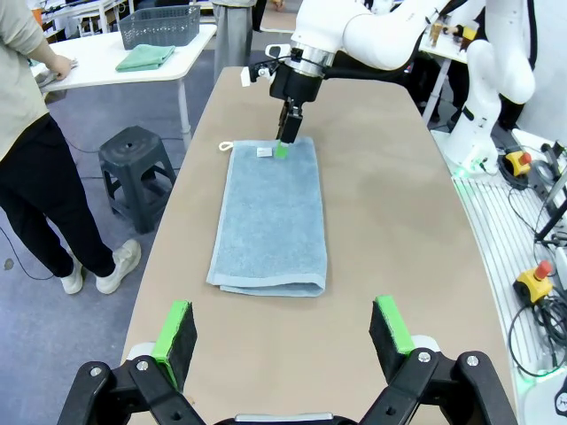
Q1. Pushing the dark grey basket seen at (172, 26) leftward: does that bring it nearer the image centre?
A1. no

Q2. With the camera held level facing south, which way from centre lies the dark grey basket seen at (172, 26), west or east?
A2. east

